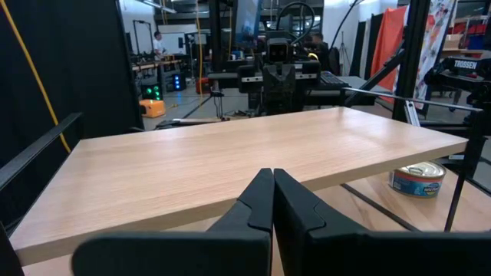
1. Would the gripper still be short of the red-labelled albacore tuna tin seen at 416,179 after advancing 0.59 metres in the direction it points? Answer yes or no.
no
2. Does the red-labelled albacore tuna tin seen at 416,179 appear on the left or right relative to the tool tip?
right
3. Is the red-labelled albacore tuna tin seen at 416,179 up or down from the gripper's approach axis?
down
